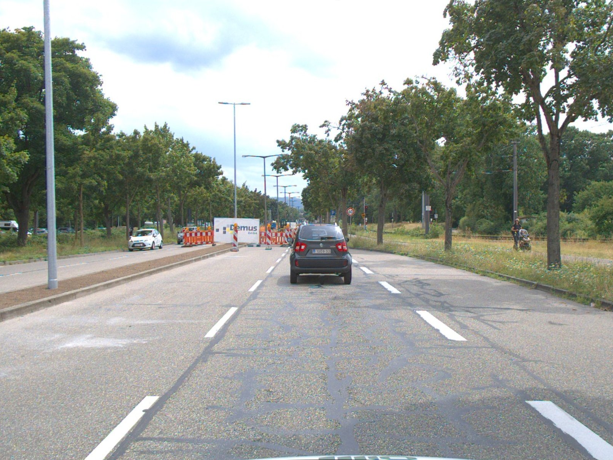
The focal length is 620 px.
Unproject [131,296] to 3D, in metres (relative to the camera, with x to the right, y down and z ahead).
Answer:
(-3.77, 1.36, 13.57)

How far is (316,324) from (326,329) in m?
0.56

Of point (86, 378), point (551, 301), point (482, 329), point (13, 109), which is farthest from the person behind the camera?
point (13, 109)

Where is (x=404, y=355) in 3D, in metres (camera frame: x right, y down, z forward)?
(1.18, 1.45, 7.41)

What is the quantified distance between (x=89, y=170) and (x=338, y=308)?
34648mm

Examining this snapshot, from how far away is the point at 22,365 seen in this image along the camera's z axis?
6.98m

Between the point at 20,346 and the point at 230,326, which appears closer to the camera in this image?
the point at 20,346

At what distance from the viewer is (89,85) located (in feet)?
141

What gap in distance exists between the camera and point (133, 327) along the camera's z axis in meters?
9.43

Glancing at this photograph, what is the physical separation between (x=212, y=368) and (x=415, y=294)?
8208mm

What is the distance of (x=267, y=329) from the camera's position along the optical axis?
925 cm

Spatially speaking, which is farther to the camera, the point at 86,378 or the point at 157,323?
the point at 157,323

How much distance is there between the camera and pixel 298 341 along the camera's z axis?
27.1 feet

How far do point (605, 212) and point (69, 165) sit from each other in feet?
138

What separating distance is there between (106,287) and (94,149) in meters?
28.7

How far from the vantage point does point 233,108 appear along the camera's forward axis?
46.9m

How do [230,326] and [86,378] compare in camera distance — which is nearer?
[86,378]

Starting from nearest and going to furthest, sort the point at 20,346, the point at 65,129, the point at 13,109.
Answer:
1. the point at 20,346
2. the point at 13,109
3. the point at 65,129

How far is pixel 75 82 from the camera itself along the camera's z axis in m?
43.0

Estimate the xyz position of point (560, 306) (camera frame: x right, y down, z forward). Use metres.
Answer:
(4.99, 1.44, 11.94)

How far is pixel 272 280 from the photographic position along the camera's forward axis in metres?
17.6

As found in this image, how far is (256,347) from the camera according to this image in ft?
26.2

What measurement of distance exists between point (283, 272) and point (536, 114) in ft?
30.4
